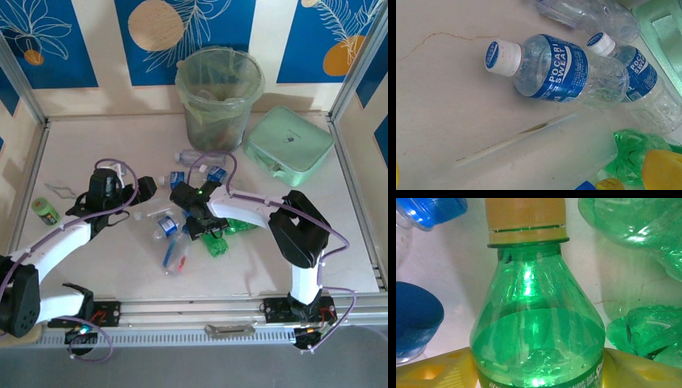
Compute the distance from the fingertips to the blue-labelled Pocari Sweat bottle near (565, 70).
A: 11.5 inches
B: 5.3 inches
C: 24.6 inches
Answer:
B: 5.3 inches
